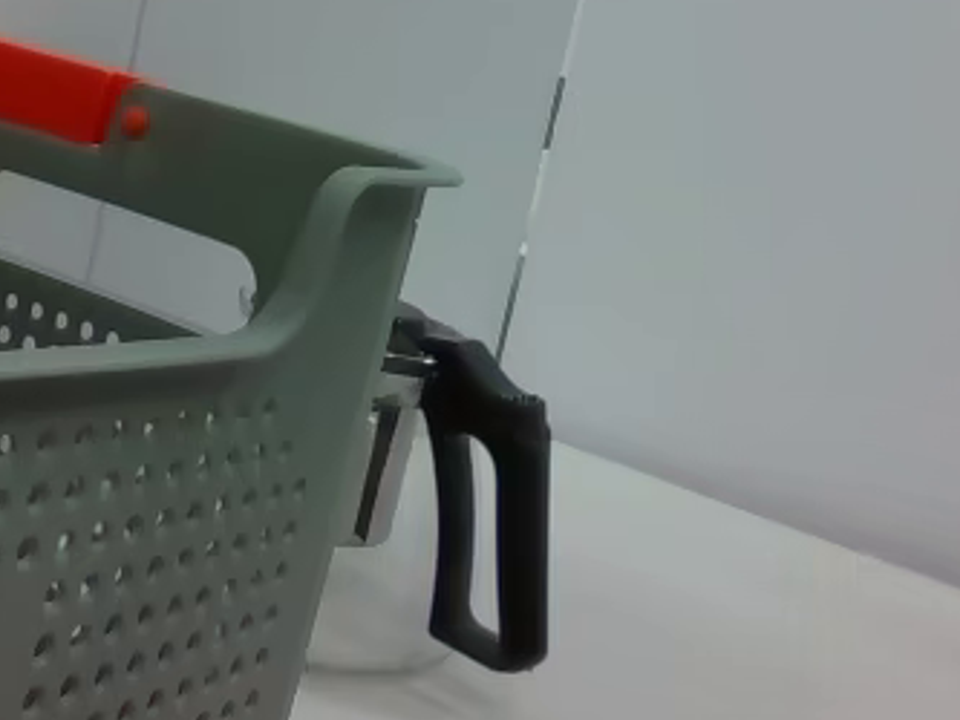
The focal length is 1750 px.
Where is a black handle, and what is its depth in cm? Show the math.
Location: (468, 401)
Opposite edges: (472, 341), (503, 671)
Apparent size = √((503 - 472)² + (671 - 341)²) = 331 px
Real size ≈ 10.9 cm
Distance from the camera = focal length × real size / apparent size = 1750 × 10.9 / 331 = 57.6 cm
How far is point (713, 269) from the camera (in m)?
0.963
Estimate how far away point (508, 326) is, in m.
1.026
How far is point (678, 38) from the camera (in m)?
0.972
